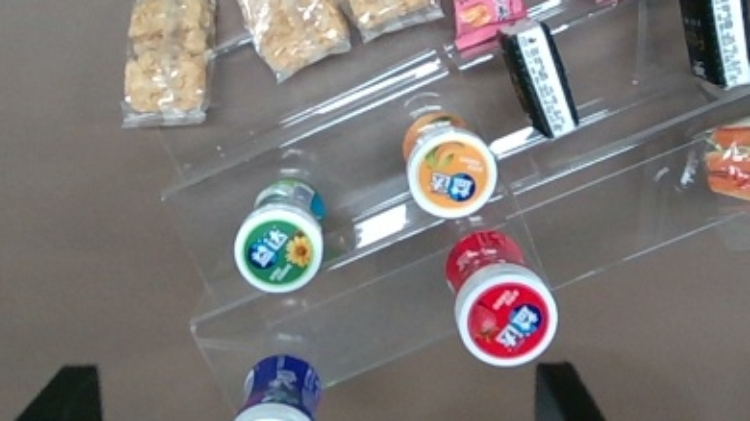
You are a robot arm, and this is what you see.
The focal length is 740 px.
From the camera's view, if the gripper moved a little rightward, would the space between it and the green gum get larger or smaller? larger
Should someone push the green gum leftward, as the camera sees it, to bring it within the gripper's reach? no
